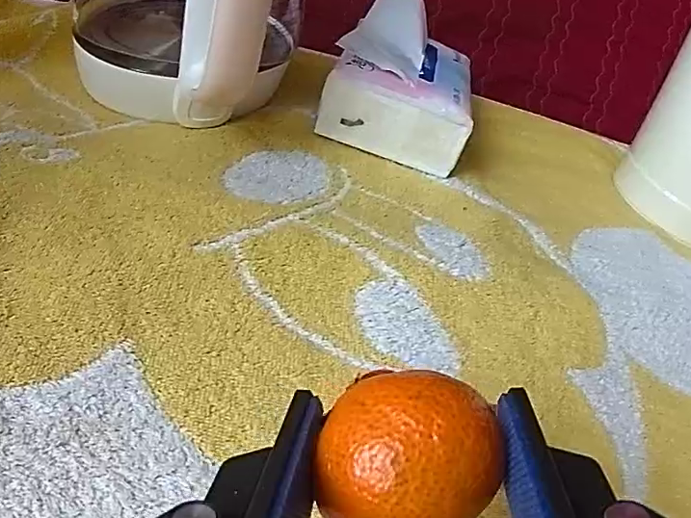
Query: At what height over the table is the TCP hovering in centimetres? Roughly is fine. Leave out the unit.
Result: 6
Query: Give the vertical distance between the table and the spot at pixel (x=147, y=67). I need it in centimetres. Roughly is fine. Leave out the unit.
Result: 3
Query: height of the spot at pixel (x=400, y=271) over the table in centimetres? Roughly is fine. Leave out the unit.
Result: 0
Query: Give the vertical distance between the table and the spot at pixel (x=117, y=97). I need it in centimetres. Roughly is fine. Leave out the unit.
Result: 0
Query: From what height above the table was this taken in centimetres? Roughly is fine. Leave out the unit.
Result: 17
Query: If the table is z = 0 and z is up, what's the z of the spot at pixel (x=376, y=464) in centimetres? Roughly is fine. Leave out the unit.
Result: 8
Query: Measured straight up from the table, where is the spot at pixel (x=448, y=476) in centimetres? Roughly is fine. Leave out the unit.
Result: 8
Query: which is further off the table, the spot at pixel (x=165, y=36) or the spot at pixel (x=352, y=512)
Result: spot at pixel (x=352, y=512)
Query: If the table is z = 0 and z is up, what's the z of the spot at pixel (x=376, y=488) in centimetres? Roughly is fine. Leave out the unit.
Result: 8
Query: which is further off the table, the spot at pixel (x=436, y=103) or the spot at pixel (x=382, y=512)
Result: spot at pixel (x=382, y=512)
